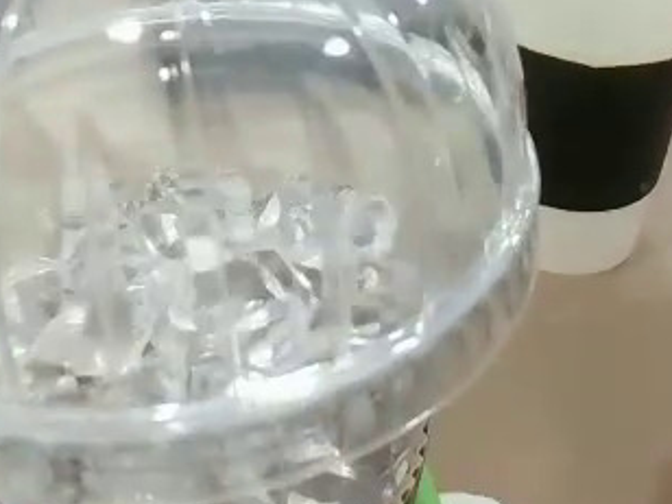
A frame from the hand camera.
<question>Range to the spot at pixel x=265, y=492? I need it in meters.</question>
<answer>It's roughly 0.084 m from the lens.</answer>
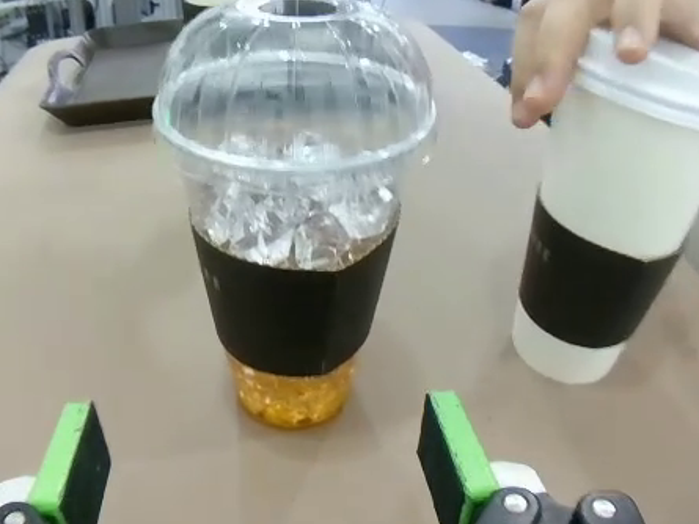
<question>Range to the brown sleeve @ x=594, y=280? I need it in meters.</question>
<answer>It's roughly 0.232 m from the lens.</answer>
